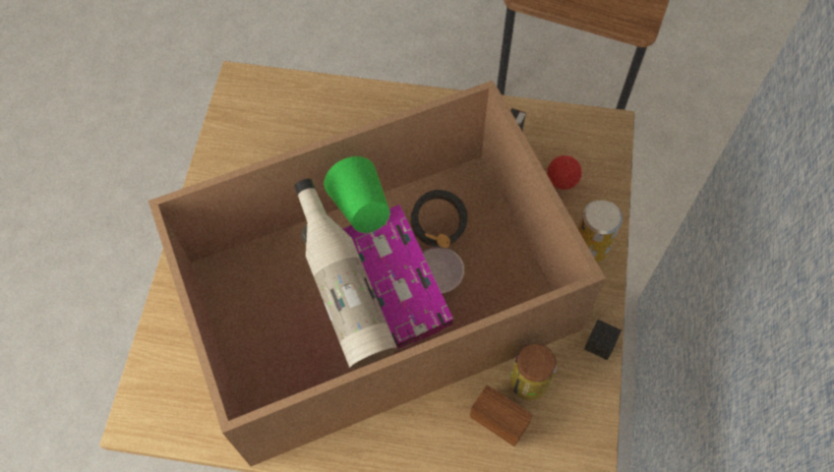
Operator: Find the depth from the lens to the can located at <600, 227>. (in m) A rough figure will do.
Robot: about 1.4 m
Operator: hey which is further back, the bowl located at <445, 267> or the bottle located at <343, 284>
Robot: the bowl
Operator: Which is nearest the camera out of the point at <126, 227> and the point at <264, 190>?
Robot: the point at <264, 190>
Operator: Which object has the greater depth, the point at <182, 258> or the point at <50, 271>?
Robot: the point at <50, 271>
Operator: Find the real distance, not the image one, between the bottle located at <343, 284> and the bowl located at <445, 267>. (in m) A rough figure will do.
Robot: about 0.3 m
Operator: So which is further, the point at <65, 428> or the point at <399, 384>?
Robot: the point at <65, 428>
